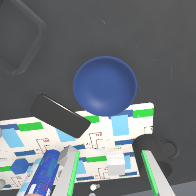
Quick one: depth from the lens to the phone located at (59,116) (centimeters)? 33.6 cm or so.
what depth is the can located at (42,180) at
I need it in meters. 0.304 m.
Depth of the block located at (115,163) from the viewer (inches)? It's about 13.8 in away.
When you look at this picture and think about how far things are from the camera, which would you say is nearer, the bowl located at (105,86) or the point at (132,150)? The closer one is the bowl located at (105,86).
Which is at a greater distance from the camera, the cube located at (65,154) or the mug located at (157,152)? That would be the cube.
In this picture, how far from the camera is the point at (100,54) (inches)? The camera is 10.9 in from the point at (100,54).
